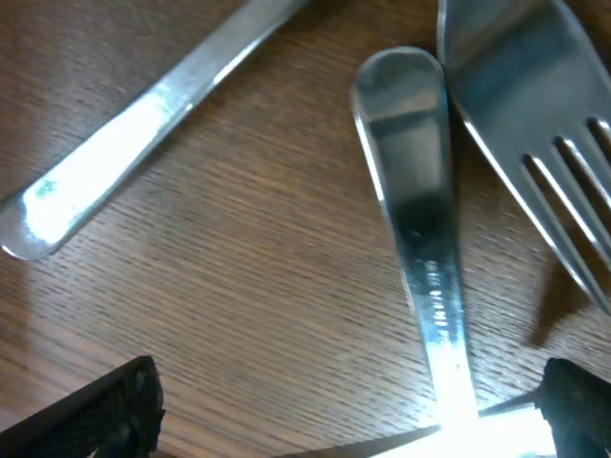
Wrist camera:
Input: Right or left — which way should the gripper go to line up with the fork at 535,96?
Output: right
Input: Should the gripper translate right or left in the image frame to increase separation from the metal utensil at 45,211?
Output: right
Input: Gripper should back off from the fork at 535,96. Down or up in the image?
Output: down
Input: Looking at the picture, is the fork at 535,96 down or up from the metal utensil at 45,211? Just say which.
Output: up
